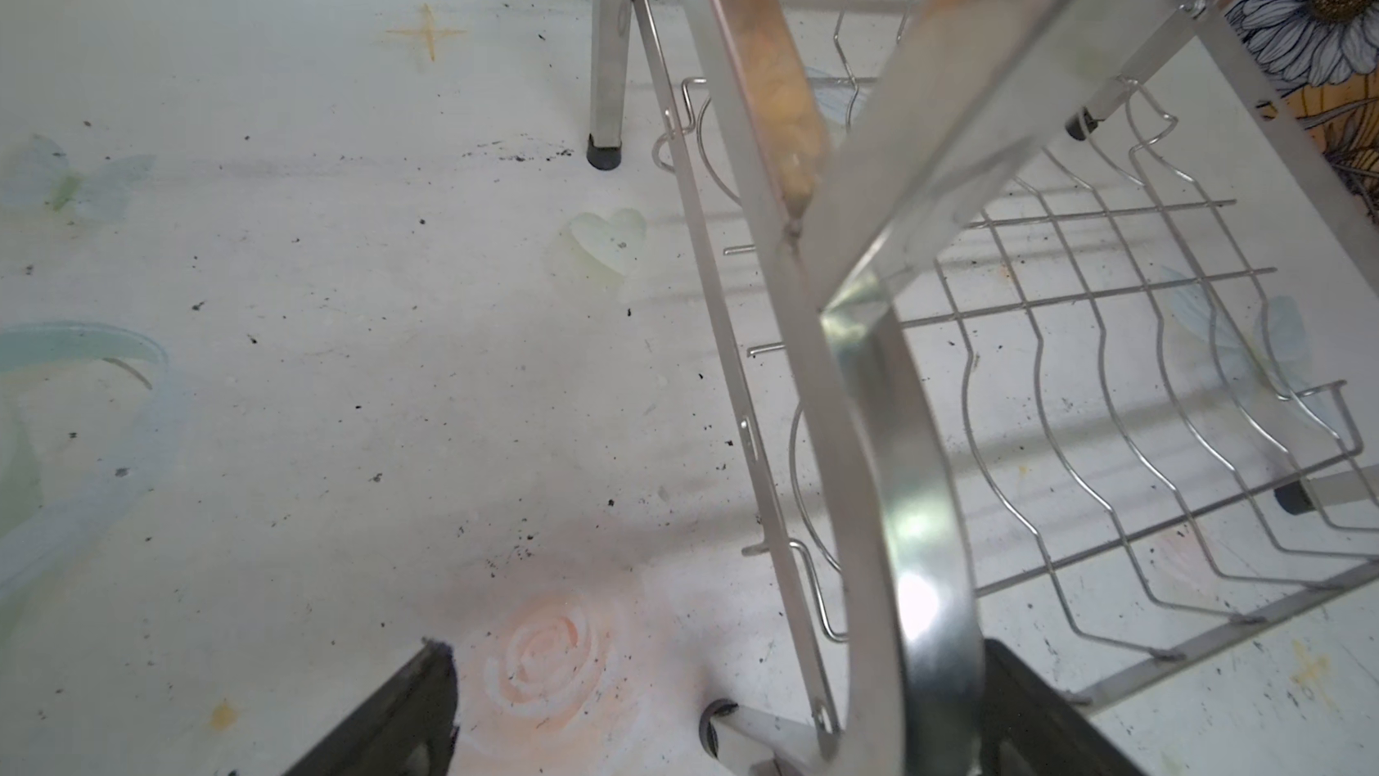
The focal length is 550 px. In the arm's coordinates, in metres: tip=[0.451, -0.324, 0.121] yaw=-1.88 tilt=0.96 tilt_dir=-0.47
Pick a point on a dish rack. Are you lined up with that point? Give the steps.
Dish rack: at (1082, 471)
Spot straight below the gripper: (641, 674)
Gap right in the image ≈ 0.200 m
Gap up in the image ≈ 0.077 m
Image right, in the arm's axes = (cos(yaw), sin(yaw)) = (cos(-1.88), sin(-1.88)) = (-0.304, -0.953)
Image up, in the arm's axes = (-sin(yaw), cos(yaw)) = (0.953, -0.304)
Move = gap right * image right + gap up * image up = 0.200 * (-0.304, -0.953) + 0.077 * (0.953, -0.304) = (0.013, -0.214) m
Goal = tip + move = (0.451, -0.324) + (0.013, -0.214) = (0.464, -0.538) m
Length of the move = sqrt(0.013^2 + (-0.214)^2) = 0.214 m
Lined up (within 0.02 m)? 0.214 >= 0.02, so no
